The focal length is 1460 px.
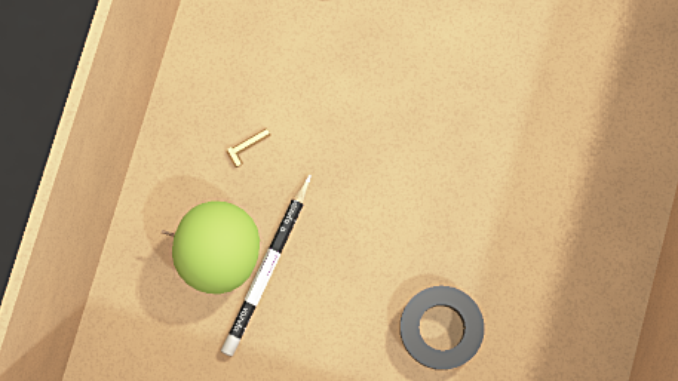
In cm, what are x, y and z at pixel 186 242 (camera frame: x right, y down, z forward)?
(-10.5, 3.6, 100.2)

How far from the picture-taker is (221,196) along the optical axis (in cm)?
106.6

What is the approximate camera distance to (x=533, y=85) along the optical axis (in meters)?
1.08

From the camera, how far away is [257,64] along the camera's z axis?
108.0 cm

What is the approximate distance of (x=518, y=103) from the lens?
3.531 ft

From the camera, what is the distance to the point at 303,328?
105.3cm

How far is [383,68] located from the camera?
1080 millimetres

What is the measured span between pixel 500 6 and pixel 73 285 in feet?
1.23

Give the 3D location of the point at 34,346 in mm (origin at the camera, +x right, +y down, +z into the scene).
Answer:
(-194, 100, 924)

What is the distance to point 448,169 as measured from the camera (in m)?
1.07

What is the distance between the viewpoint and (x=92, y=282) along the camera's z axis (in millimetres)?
1058

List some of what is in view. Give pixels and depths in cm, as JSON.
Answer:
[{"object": "hex key", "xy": [245, 146], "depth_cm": 106.6}, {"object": "pencil", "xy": [264, 272], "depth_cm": 105.0}]
